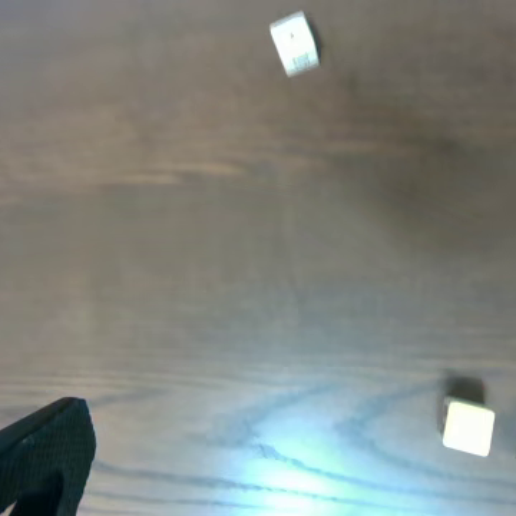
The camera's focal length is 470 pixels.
Can I get the width of the pale block @ (x=467, y=420)? Answer: Approximately 3.1 cm
Tell me how far into the scene the pale block @ (x=467, y=420) sits, measured from the camera. Answer: Approximately 31.9 cm
